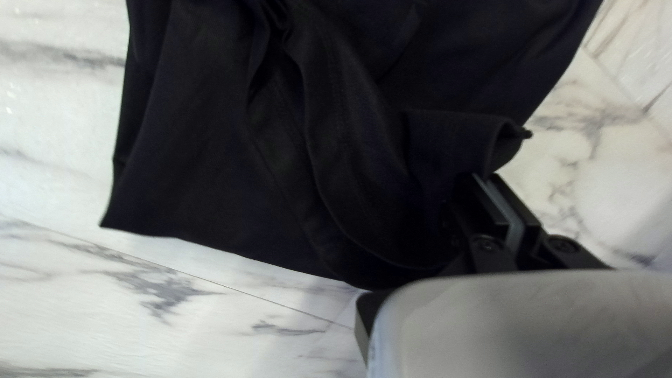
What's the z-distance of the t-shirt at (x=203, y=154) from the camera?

19.9 cm

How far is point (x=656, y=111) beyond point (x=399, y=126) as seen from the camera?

14.0 cm

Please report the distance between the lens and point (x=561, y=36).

19.7 cm

